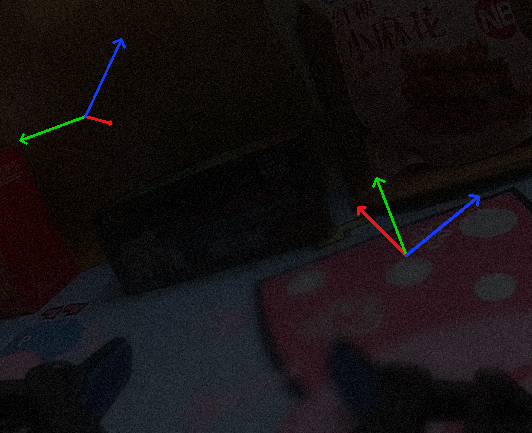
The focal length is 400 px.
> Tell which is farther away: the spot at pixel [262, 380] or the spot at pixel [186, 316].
The spot at pixel [186, 316], I'd say.
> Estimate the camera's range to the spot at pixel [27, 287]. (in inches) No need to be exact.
About 17 inches from the camera.
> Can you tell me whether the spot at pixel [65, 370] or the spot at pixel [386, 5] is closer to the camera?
The nearer one is the spot at pixel [65, 370].
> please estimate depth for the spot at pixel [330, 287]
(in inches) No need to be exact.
10 inches or so.
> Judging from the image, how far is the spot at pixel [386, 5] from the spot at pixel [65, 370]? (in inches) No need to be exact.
Just about 15 inches.
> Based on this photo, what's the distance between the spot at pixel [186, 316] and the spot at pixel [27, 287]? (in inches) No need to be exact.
The distance is about 11 inches.
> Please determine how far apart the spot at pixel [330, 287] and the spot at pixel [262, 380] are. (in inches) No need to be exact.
Best guess: 3 inches.
